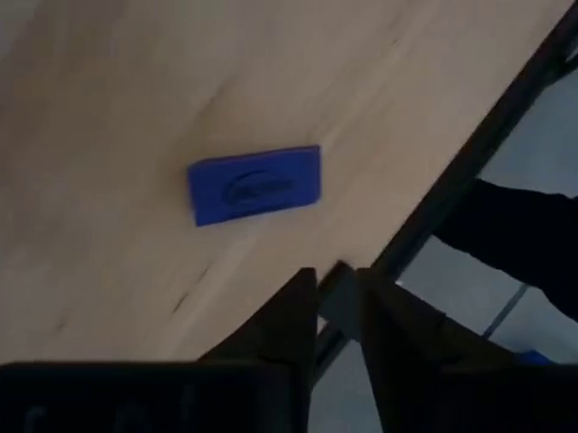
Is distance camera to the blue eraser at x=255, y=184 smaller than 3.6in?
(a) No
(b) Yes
a
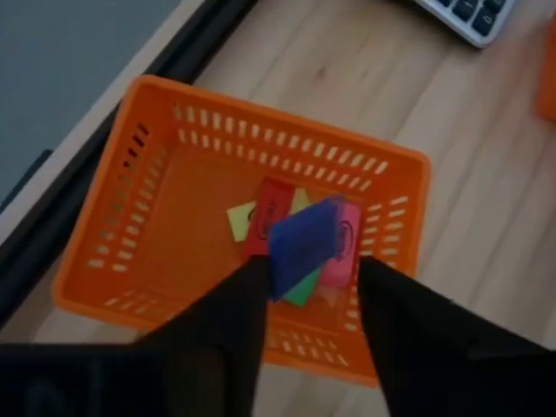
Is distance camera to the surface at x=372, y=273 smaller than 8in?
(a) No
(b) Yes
b
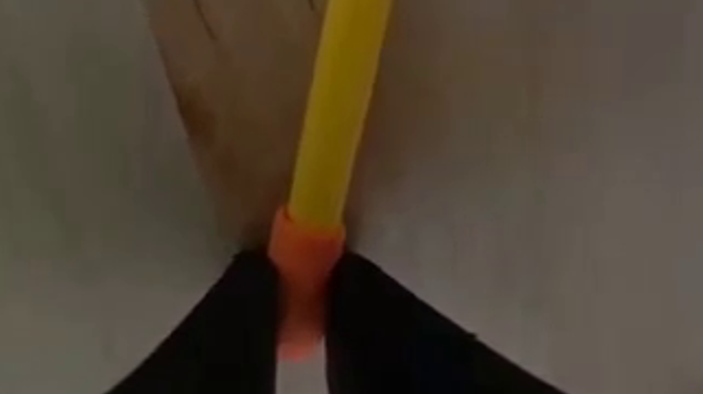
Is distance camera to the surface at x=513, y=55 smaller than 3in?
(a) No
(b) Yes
a
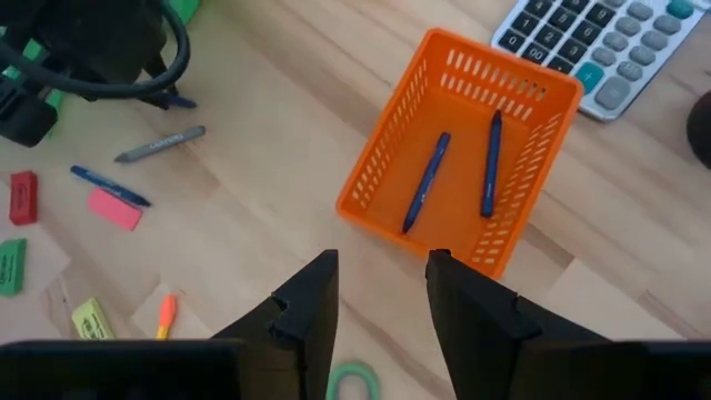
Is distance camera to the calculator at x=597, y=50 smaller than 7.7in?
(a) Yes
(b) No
b
